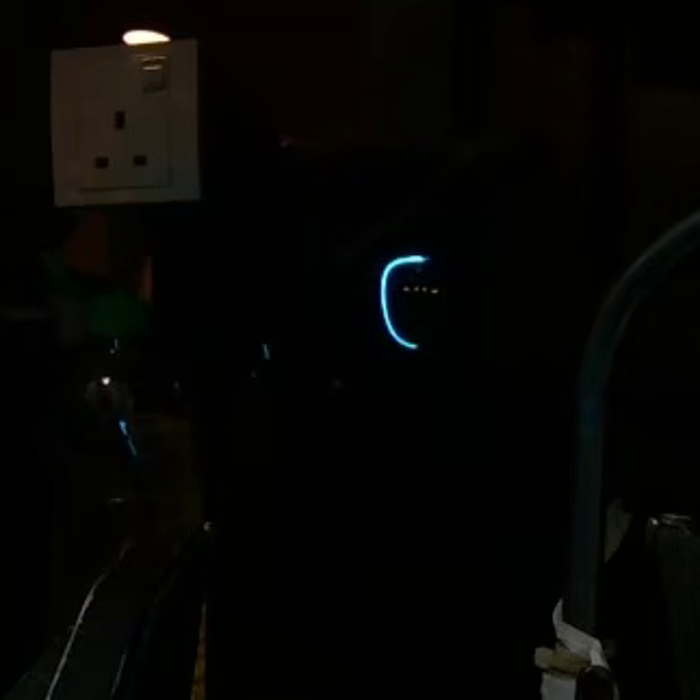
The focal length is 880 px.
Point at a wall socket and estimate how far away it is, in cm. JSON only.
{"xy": [124, 102], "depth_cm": 45.1}
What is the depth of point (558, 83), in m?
0.419
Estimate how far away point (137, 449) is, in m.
0.390
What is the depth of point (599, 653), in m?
0.356
